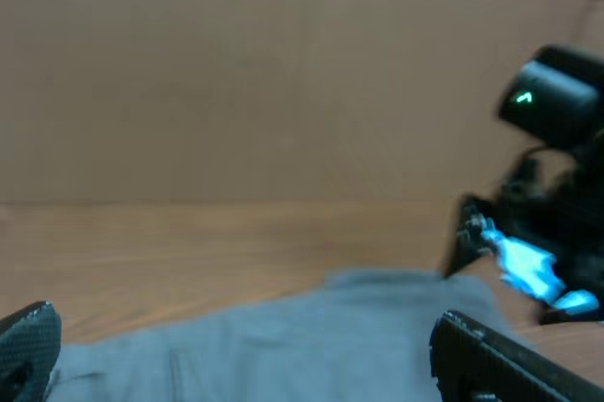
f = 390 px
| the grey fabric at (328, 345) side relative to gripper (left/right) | right |
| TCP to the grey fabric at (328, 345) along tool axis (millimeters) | 226 |
